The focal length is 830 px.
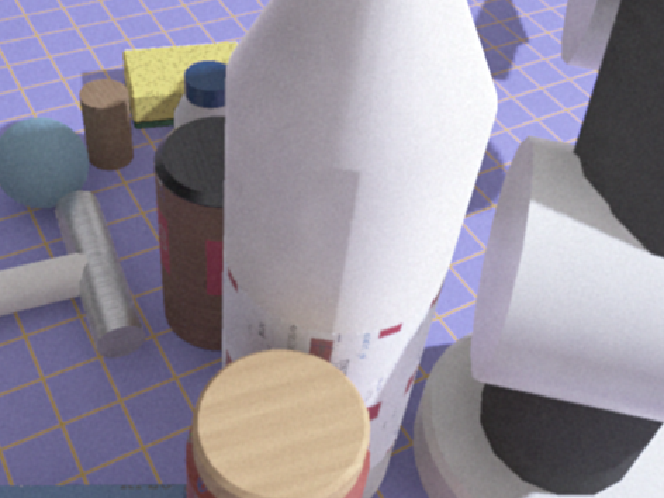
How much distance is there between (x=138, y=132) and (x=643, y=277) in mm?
400

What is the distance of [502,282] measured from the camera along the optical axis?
0.32 metres

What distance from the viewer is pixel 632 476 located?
40.4cm

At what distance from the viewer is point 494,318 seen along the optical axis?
0.33 meters

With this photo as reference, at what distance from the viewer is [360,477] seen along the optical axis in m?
0.29

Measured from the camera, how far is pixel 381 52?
22.6cm

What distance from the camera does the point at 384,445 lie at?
0.38 m

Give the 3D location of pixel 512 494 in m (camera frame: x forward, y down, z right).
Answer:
(0.391, 0.115, 0.085)

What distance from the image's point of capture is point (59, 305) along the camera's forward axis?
1.578 feet

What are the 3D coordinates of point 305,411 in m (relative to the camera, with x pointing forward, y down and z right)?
(0.280, 0.055, -0.009)

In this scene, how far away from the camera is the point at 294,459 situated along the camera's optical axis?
0.27 meters

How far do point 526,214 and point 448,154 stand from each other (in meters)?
0.07

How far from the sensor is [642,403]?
315 millimetres

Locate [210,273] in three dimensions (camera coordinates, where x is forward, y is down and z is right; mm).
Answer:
(417, 12, -61)

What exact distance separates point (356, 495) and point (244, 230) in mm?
98
